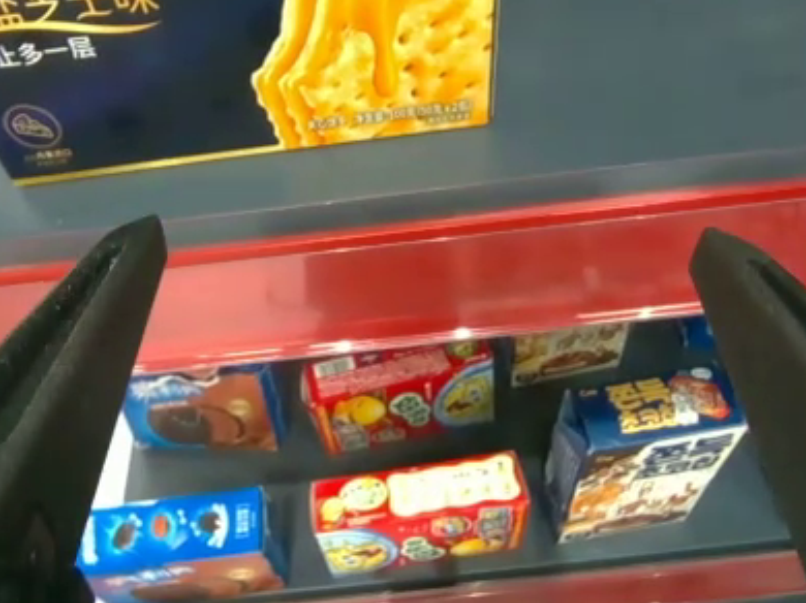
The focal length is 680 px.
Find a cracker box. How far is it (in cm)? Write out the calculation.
Pixel: (412, 515)
Edges: (316, 531), (528, 498)
Apparent size = √((528 − 316)² + (531 − 498)²) = 215 px
Real size ≈ 14.5 cm
Distance = focal length × real size / apparent size = 680 × 14.5 / 215 = 45.9 cm
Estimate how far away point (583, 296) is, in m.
0.22
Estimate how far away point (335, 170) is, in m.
0.22
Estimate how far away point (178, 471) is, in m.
0.56
